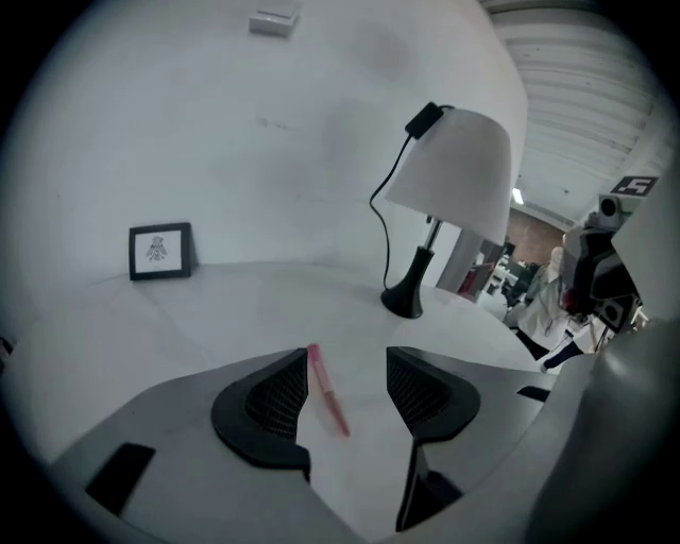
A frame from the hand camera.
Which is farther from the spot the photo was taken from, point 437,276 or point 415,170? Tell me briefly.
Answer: Point 437,276 is further.
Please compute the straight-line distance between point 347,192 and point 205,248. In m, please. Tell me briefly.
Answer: Approximately 0.367 meters.
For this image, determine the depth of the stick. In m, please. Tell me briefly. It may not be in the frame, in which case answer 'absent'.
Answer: It's 0.157 meters away.
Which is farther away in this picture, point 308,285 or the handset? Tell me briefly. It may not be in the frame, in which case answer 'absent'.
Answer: absent
